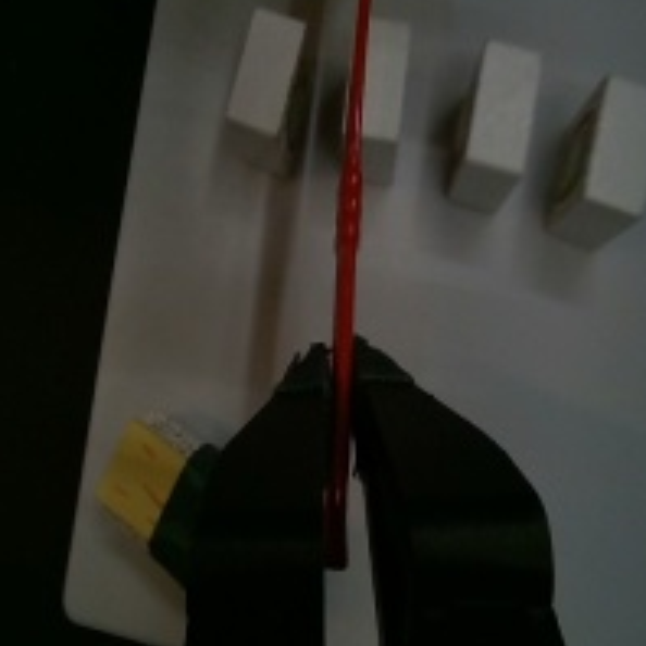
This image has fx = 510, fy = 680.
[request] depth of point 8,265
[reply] Approximately 229 mm.
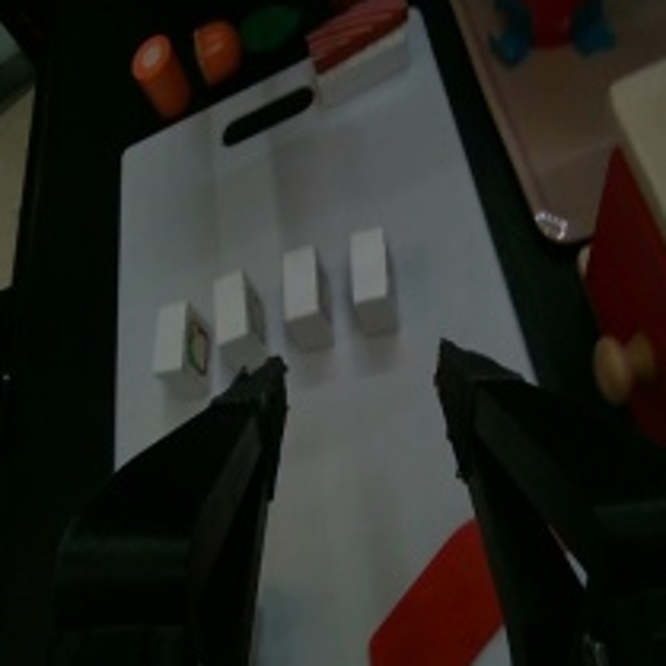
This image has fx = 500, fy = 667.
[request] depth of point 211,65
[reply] Approximately 419 mm.
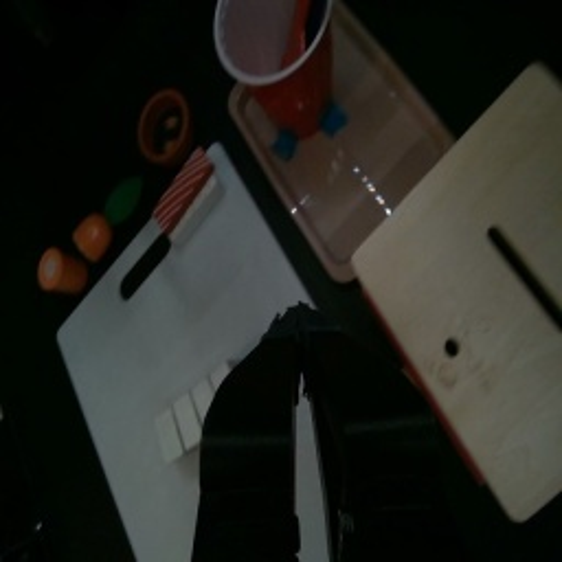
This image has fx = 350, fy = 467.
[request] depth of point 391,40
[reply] Approximately 356 mm.
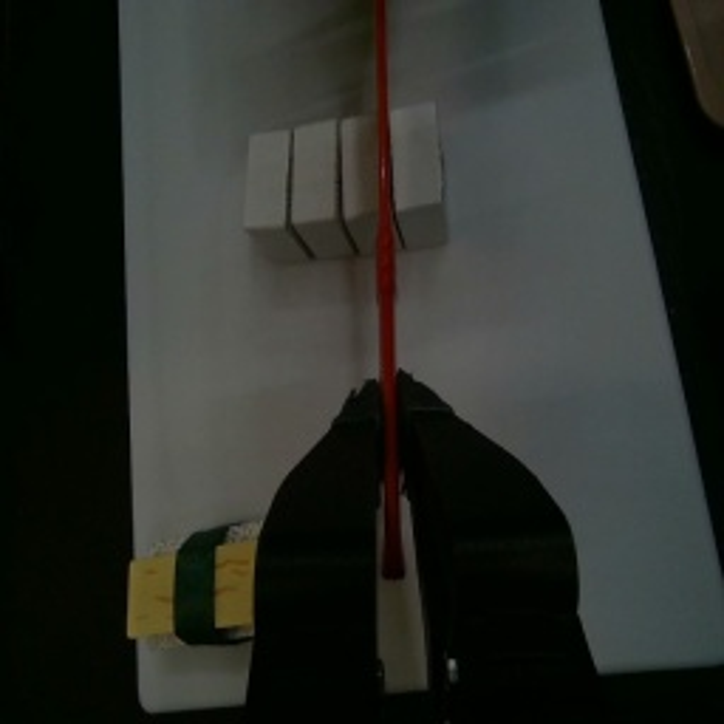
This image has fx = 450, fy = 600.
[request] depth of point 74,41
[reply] Approximately 293 mm.
